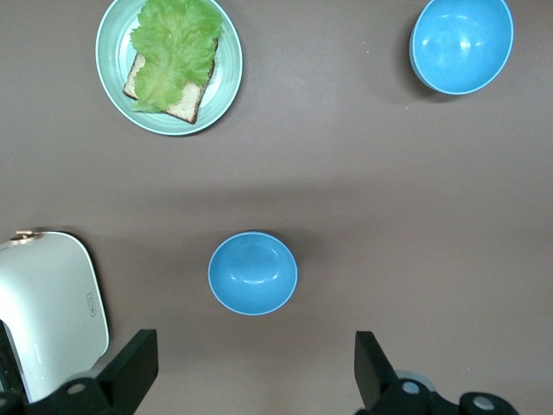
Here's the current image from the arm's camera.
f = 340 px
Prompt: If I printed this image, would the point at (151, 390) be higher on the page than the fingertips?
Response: No.

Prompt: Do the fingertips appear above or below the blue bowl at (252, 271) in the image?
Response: Below.

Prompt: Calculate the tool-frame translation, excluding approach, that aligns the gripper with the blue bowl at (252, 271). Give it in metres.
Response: 0.034 metres to the left and 0.072 metres down.

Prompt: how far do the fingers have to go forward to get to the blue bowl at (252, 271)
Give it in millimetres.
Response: 384 millimetres.

